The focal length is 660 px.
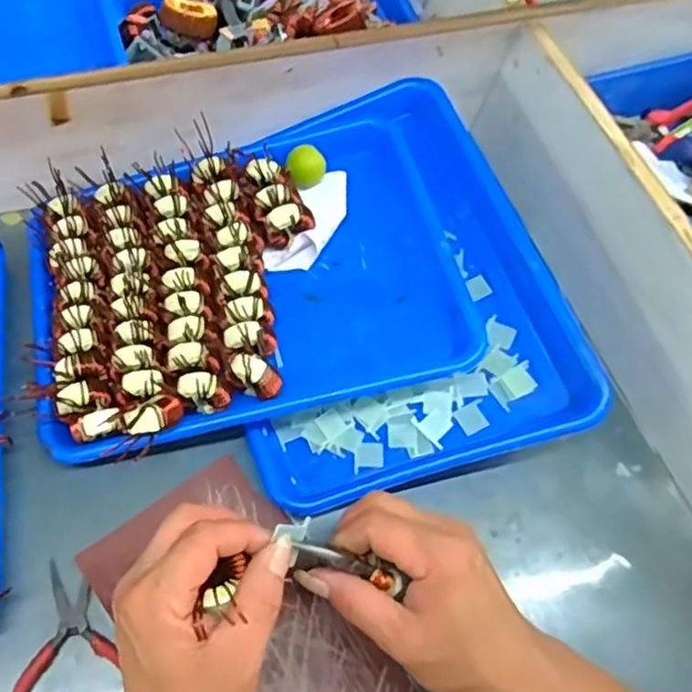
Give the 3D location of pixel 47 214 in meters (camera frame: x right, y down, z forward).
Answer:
(-0.249, -0.109, 0.517)

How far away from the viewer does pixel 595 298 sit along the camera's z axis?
0.597m

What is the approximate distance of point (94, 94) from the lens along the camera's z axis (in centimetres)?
50.0

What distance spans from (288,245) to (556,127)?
0.246 meters

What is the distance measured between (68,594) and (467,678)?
25.8 centimetres

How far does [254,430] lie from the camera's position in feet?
1.608

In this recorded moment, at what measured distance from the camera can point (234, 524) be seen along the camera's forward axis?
0.340 meters

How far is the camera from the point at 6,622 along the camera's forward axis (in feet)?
1.328

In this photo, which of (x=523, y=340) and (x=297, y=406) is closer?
(x=297, y=406)

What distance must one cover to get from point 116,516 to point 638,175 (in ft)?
1.500

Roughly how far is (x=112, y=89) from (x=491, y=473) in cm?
42.5

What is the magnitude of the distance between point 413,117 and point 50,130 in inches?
12.22

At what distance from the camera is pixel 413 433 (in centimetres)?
50.7

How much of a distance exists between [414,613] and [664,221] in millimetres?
332

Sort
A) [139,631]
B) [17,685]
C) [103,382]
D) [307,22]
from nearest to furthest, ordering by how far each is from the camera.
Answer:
[139,631], [17,685], [103,382], [307,22]

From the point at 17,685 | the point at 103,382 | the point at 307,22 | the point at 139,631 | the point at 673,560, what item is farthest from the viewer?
the point at 307,22

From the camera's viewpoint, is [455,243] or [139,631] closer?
[139,631]

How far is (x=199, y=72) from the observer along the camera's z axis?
518mm

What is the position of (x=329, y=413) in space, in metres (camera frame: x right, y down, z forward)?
(-0.016, 0.052, 0.508)

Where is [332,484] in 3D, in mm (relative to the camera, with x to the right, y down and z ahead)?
(-13, 103, 493)

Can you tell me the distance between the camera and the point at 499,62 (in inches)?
25.62

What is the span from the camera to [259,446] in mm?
487

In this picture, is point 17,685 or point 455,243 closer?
point 17,685
